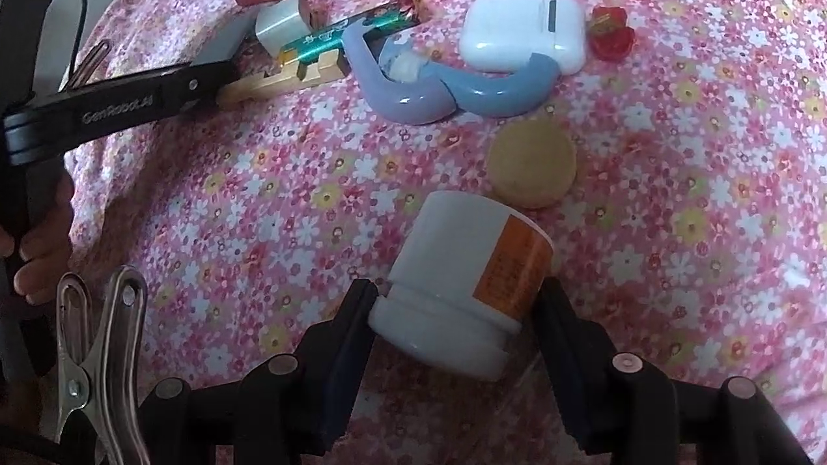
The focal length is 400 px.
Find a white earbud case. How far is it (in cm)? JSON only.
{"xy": [523, 34], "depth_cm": 15.5}
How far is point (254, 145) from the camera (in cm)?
18.0
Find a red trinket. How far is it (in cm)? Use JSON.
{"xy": [611, 41], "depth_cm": 15.6}
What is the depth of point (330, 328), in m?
0.088
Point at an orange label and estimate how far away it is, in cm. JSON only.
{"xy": [515, 266], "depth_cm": 9.8}
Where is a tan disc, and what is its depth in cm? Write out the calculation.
Position in the image: (532, 165)
Edge pixels: (487, 177), (575, 149)
Apparent size = sqrt((575 - 487)^2 + (177 - 149)^2) = 92 px
Actual size ≈ 3.2 cm
Depth = focal length * actual size / apparent size = 400 * 3.2 / 92 = 13.9 cm
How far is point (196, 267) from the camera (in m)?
0.151
